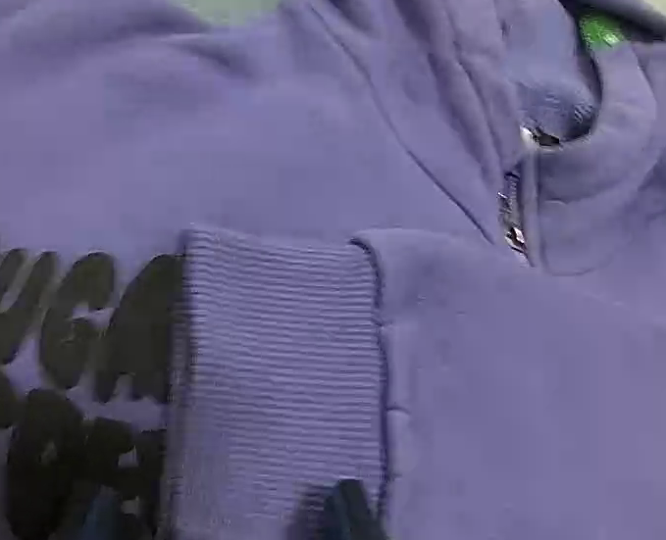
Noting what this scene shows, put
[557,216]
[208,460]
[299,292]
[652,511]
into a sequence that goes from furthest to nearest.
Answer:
[557,216] → [652,511] → [299,292] → [208,460]

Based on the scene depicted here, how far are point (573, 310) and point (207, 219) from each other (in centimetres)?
13.5

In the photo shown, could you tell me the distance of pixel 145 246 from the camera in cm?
13.9

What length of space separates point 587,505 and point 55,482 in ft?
0.527

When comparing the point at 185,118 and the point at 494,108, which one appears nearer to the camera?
the point at 185,118

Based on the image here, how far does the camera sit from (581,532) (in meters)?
0.169

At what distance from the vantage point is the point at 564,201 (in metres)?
0.235

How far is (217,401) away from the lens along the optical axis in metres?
0.119

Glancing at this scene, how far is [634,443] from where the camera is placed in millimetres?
202

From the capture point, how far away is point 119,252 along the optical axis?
5.32 inches

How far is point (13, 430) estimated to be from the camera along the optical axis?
0.104 metres

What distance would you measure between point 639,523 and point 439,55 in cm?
18.6

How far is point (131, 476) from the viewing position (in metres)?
0.113

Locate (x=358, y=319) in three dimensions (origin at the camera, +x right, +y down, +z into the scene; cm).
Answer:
(0.6, 1.2, 14.9)

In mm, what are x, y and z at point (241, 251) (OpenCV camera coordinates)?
(-22, -5, 144)

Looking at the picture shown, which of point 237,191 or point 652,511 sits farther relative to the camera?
point 652,511

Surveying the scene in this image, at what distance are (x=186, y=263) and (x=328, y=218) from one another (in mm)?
49

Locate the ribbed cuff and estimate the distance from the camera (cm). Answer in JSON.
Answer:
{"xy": [274, 387], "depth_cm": 12.7}
